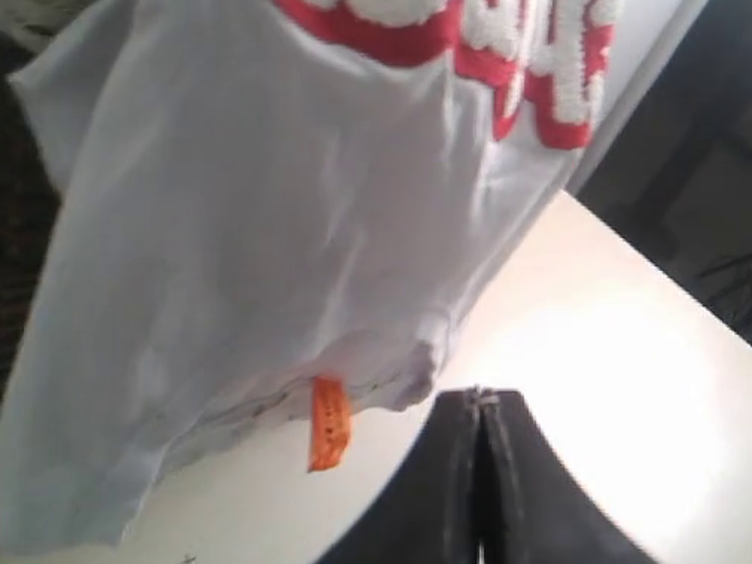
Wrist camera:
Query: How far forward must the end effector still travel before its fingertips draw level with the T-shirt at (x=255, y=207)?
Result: about 0.136 m
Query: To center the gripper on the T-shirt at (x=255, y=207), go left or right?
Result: left
